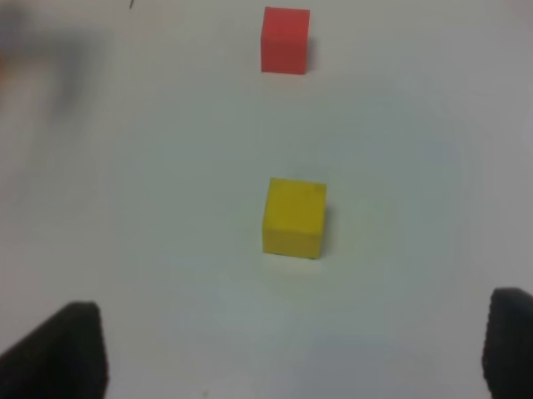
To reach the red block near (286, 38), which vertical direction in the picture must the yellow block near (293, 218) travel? up
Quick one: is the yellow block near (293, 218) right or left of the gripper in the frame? right
